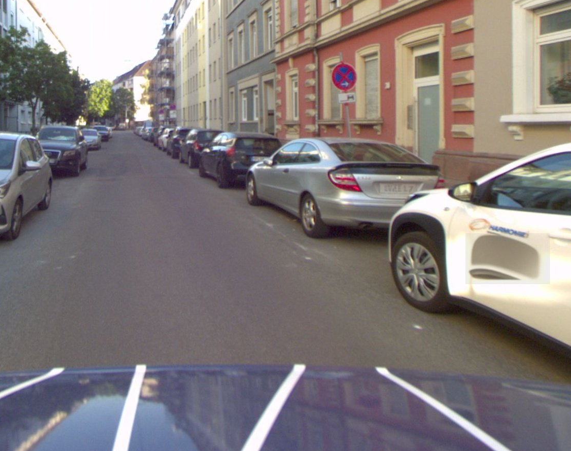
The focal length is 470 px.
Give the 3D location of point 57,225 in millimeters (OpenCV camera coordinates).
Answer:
(-3893, 110, 7553)

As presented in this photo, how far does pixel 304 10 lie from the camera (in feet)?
55.6

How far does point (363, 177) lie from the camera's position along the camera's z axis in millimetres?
6442

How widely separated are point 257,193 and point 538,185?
590 cm

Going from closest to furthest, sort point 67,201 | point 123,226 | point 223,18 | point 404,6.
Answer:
point 123,226 → point 67,201 → point 404,6 → point 223,18

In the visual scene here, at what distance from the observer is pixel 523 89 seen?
366 inches

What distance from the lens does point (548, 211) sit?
3528 millimetres

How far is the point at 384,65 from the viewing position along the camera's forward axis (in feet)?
42.6

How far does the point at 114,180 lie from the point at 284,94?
29.1 feet

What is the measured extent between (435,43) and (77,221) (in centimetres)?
859

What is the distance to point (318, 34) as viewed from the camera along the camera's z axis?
54.1ft

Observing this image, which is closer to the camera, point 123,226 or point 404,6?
point 123,226

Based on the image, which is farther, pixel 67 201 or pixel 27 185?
pixel 67 201

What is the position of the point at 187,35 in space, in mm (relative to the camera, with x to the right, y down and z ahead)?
(-9581, -19029, 44944)

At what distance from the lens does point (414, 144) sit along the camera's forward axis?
12.7m

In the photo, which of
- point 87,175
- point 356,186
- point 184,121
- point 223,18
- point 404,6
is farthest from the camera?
point 184,121

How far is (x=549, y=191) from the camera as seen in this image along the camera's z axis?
3.59 metres

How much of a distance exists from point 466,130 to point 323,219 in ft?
17.7

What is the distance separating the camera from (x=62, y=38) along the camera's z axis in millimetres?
61687

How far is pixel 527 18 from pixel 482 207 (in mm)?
6647

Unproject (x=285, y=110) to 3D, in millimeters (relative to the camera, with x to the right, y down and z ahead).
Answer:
(-63, -4675, 19675)

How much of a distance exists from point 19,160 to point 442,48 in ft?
29.7

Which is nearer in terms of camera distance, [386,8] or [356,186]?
[356,186]
